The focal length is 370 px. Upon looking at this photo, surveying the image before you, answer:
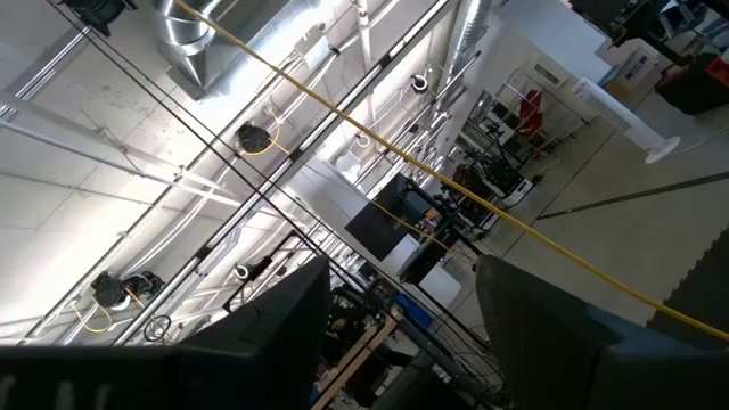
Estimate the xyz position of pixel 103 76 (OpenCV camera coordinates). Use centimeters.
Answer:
(-152.0, -75.1, 211.3)

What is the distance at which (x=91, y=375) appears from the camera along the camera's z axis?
0.115 ft

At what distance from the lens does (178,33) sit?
71.46 inches

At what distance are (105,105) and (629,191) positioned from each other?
3.766 m

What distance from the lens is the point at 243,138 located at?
3378 mm

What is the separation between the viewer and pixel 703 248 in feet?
5.938

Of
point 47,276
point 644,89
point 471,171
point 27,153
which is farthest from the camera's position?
point 471,171

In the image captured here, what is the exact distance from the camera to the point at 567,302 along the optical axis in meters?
0.073

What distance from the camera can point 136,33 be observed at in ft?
6.839

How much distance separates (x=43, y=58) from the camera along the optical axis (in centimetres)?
180.4

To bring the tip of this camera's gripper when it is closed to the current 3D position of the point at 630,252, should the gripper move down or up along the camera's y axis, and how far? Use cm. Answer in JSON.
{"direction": "down", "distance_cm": 26.7}

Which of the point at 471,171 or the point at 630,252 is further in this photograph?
the point at 471,171

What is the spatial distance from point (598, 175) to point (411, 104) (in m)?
2.520

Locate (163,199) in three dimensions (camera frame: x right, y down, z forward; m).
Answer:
(-1.758, -0.060, 3.186)

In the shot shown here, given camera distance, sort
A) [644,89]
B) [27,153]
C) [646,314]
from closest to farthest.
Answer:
[646,314] < [27,153] < [644,89]

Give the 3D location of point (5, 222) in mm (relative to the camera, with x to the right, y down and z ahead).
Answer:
(-2229, 98, 2261)

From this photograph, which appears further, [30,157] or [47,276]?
[47,276]

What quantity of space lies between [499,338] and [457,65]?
5.408 metres

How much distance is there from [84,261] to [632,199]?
4.383 m

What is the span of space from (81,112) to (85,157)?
0.359 metres

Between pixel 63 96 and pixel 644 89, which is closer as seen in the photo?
pixel 63 96

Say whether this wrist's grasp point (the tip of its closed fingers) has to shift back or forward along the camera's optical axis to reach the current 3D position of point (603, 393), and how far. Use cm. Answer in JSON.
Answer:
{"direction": "back", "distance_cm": 5.2}

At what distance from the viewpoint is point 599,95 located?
3127 millimetres

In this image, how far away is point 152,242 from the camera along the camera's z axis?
11.634ft

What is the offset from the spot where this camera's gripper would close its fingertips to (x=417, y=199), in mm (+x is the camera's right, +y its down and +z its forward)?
(355, -68, 2517)

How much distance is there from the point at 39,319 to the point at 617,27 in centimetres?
557.3

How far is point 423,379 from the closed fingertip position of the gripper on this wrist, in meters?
2.260
